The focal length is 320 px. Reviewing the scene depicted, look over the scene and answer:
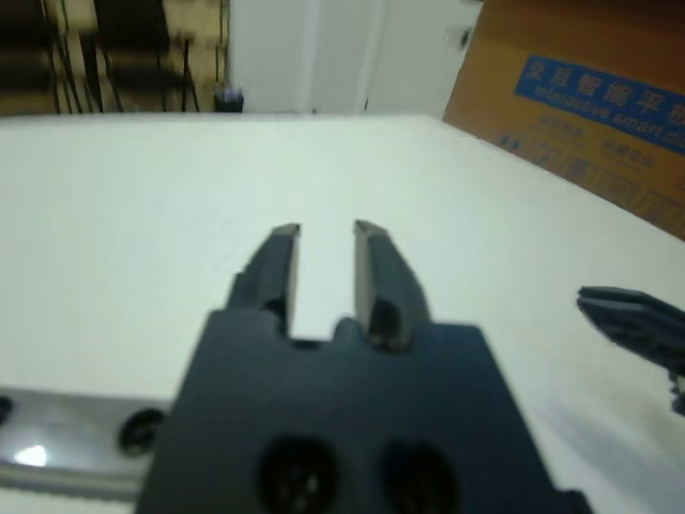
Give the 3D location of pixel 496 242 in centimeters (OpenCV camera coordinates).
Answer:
(22.4, -2.2, 41.8)

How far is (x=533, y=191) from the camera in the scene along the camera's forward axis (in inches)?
23.69

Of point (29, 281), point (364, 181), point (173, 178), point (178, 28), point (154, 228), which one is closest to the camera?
point (29, 281)

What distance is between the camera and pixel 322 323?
0.848 feet

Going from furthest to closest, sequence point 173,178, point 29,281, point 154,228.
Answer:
1. point 173,178
2. point 154,228
3. point 29,281

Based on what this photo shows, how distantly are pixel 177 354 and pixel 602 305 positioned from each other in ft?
0.94

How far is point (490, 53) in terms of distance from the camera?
0.82 meters

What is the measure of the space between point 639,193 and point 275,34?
2382mm

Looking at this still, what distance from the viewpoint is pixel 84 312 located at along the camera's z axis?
233 mm

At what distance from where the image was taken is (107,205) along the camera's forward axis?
35.4cm

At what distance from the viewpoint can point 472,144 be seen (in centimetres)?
84.0

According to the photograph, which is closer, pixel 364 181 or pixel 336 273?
pixel 336 273

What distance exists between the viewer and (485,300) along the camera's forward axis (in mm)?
317

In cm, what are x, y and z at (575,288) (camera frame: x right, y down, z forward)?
(28.4, 3.4, 35.8)

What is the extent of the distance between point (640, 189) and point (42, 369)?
0.90 metres

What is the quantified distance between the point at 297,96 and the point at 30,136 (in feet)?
7.37

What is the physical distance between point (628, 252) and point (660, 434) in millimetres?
339

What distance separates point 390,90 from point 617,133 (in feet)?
7.11

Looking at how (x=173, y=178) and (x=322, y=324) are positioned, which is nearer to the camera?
(x=322, y=324)

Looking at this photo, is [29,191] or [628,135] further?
[628,135]

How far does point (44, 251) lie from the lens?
279 mm

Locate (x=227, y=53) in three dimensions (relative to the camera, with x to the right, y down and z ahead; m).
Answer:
(-0.722, -1.499, 2.284)

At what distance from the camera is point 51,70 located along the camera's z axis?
1.82 metres
